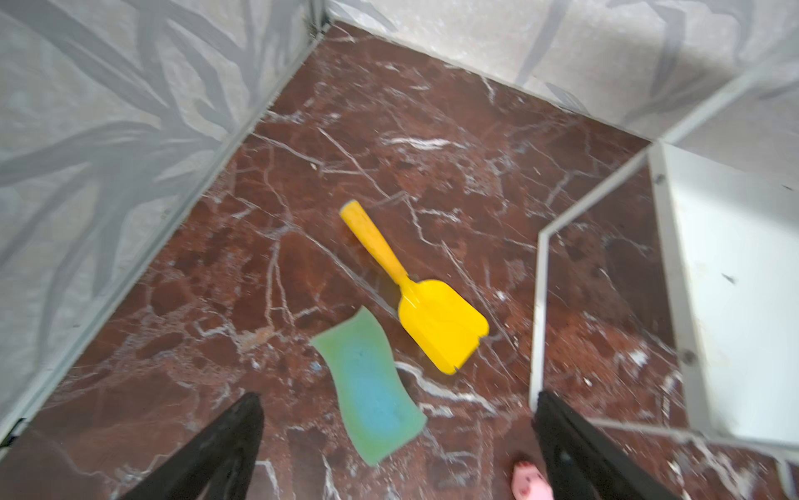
Figure out the distance from the fingertips to the yellow shovel handle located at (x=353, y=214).
239 mm.
